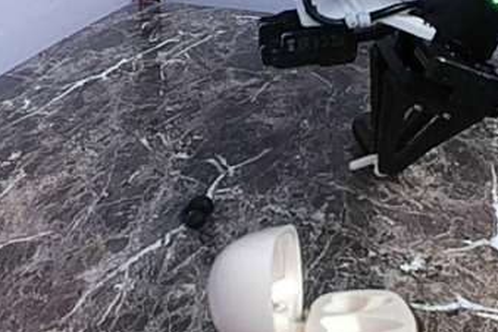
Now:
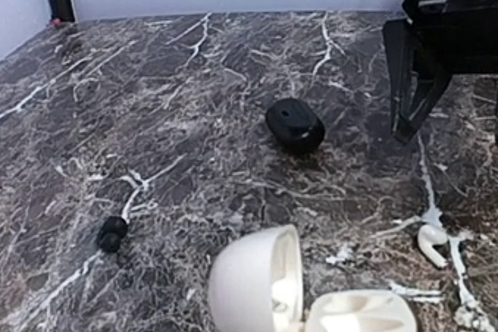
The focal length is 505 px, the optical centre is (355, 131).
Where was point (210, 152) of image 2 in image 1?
[296, 150]
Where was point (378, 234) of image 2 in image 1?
[449, 250]
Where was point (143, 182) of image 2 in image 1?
[229, 168]
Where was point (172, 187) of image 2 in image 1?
[257, 177]
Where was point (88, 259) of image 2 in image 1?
[171, 231]
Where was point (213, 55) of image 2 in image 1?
hidden
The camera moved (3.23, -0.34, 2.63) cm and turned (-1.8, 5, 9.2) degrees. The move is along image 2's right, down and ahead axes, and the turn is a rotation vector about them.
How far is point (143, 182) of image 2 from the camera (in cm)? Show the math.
Same point in image 1: (229, 168)
Lens distortion: too large to triangulate
Depth by eye ~ 36.9 cm
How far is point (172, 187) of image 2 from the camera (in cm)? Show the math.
Same point in image 1: (257, 177)
Lens distortion: too large to triangulate
Depth by eye ~ 36.4 cm
